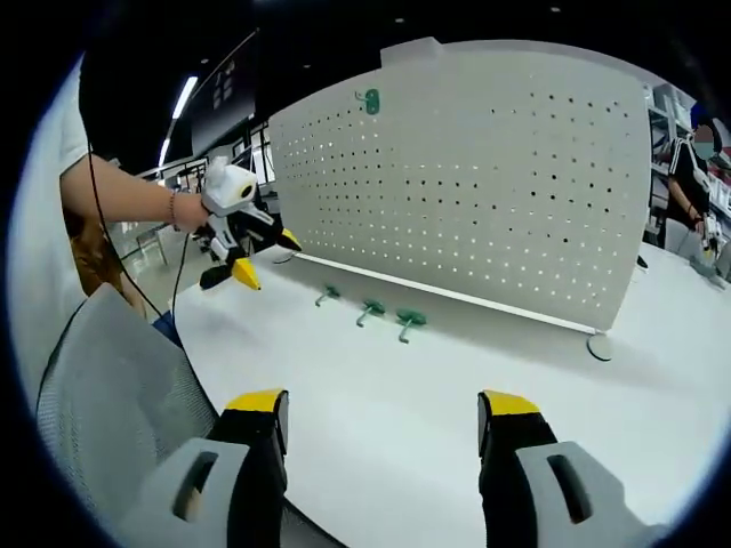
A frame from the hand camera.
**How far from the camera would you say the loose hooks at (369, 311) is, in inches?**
14.3 inches.

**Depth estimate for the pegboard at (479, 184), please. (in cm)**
27.9 centimetres.

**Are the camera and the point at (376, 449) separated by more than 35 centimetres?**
No.

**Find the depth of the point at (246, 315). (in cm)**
37.8 centimetres.

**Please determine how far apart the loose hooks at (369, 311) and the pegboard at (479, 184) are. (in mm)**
240 millimetres.

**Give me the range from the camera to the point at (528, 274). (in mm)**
289 millimetres.

